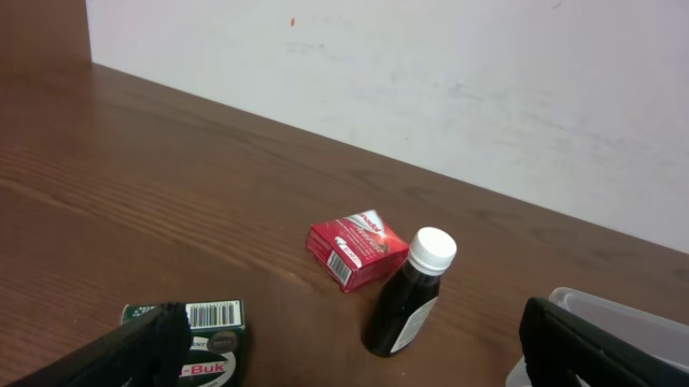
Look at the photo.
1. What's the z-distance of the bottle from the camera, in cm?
It's 25.4 centimeters away.
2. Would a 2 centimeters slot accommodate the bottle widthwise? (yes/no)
No.
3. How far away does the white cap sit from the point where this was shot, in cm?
It's 24.3 centimeters away.
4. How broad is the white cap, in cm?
Somewhere near 3.0 centimeters.
